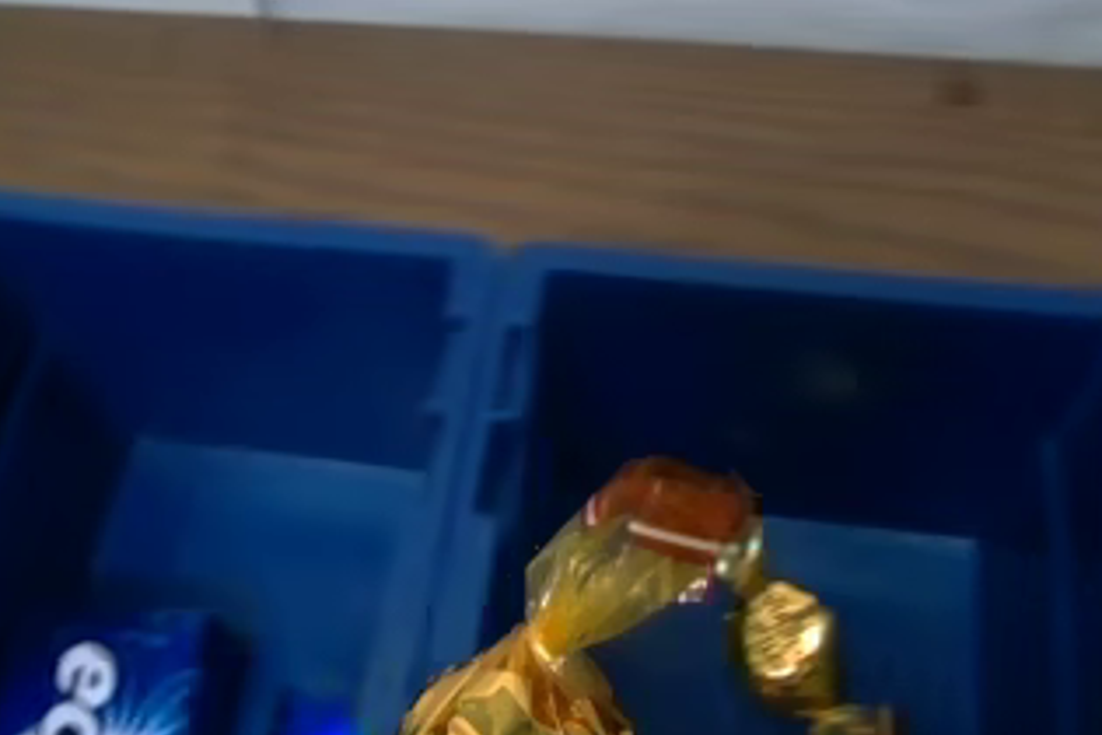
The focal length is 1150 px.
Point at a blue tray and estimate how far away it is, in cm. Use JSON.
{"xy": [271, 425], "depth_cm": 23.9}
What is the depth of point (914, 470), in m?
0.213
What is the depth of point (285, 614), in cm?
23.3
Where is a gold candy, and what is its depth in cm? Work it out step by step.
Position in the image: (785, 624)
Endpoints: (778, 582), (788, 711)
Size in the image = √((788 - 778)² + (711 - 582)²) = 129 px
True size ≈ 2.4 cm
Depth = focal length × true size / size in the image = 1150 × 2.4 / 129 = 21.4 cm
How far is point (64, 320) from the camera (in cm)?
21.6
